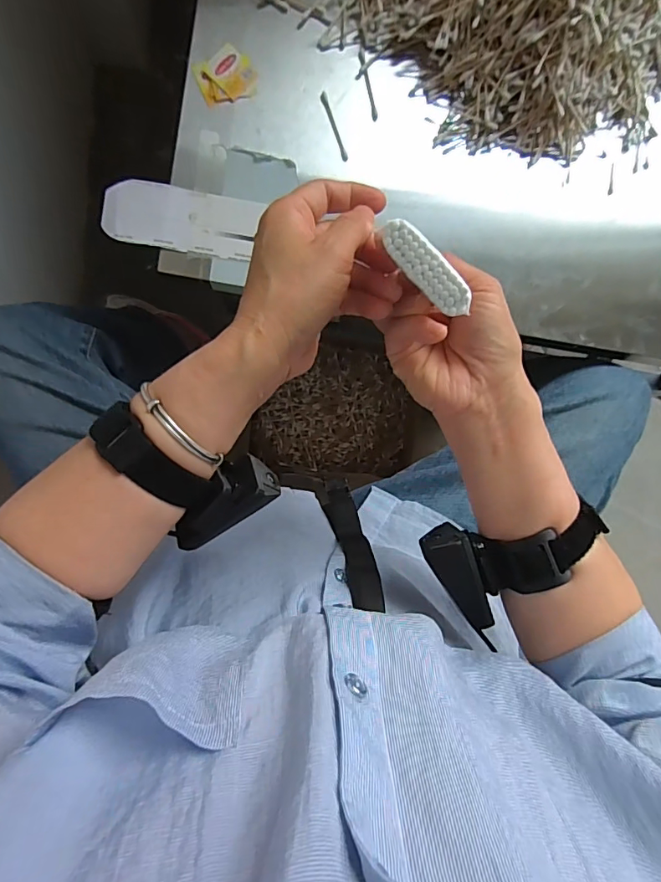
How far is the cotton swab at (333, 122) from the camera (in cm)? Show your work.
Edges: (321, 92), (346, 162)
True size ≈ 7.7 cm
Apparent size = √((346 - 321)² + (162 - 92)²) = 74 px
Focal length ≈ 490 px
Depth = focal length × true size / apparent size = 490 × 7.7 / 74 = 51.0 cm
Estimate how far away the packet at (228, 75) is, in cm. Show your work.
Edges: (199, 90), (251, 64)
True size ≈ 5.9 cm
Apparent size = √((251 - 199)² + (90 - 64)²) = 58 px
Depth = focal length × true size / apparent size = 490 × 5.9 / 58 = 49.8 cm
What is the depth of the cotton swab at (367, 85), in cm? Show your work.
Edges: (359, 49), (374, 122)
True size ≈ 7.7 cm
Apparent size = √((374 - 359)² + (122 - 49)²) = 75 px
Depth = focal length × true size / apparent size = 490 × 7.7 / 75 = 50.3 cm
